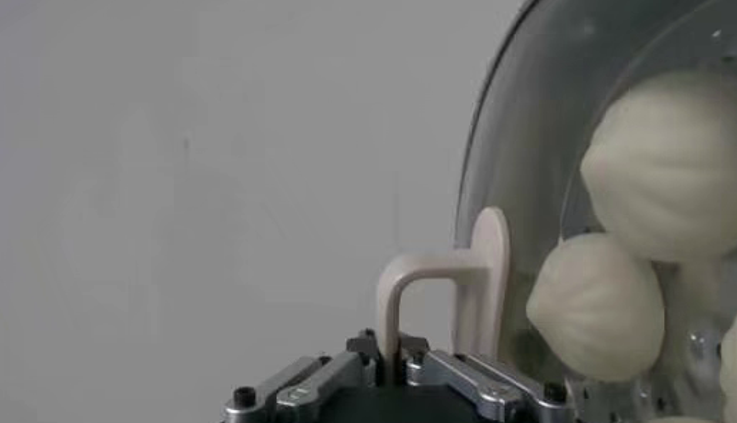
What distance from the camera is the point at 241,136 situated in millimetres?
484

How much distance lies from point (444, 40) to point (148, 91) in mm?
310

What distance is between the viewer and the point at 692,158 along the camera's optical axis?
166 millimetres

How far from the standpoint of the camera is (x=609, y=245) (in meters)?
0.24

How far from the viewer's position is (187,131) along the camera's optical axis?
47.9cm

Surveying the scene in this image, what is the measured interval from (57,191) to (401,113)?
0.36m

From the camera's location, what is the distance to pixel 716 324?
198 mm

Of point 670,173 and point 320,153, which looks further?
point 320,153

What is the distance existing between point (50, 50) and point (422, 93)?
382 mm

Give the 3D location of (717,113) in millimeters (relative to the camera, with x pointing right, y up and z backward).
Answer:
(121, 34, -165)

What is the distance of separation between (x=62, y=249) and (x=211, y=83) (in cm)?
23.0

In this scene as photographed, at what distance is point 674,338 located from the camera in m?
0.22

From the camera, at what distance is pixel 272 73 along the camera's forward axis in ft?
1.59

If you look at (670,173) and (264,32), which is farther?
(264,32)

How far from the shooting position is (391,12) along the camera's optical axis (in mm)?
497

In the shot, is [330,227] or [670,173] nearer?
[670,173]

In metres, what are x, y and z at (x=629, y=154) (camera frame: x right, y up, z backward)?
(0.099, 0.022, -0.180)

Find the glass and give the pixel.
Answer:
(570, 123)
